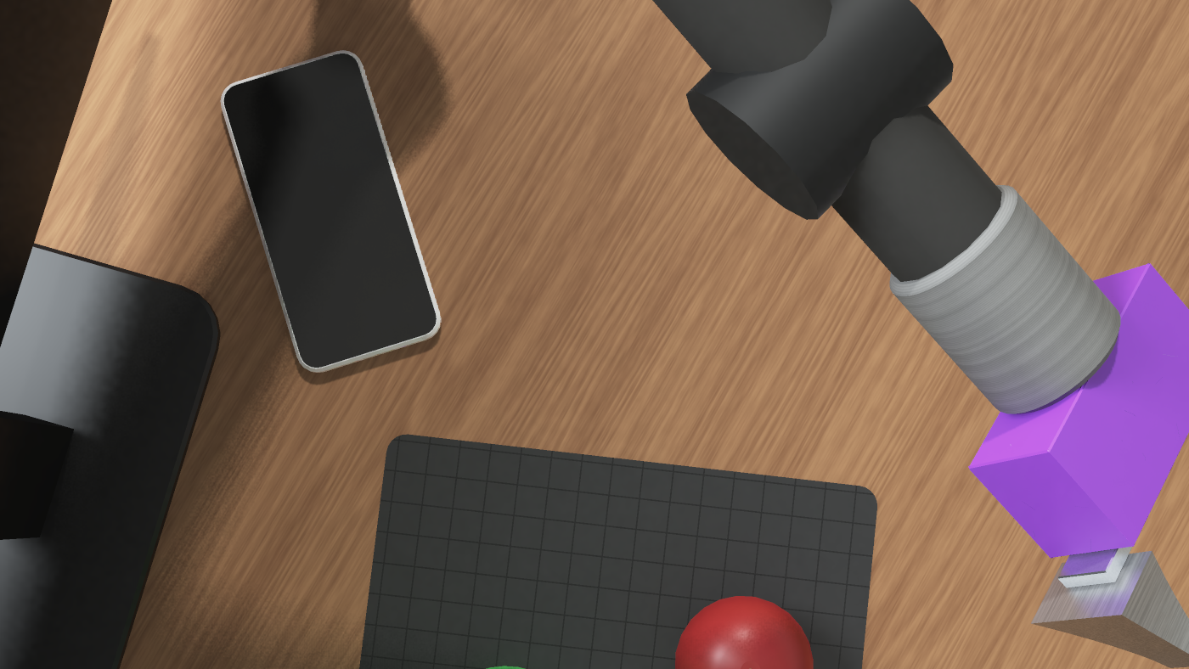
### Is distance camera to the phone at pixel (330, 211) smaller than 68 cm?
no

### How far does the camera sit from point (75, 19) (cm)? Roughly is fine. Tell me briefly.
The z-distance from the camera to point (75, 19) is 77 cm.

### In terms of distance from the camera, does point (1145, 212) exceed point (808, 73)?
yes

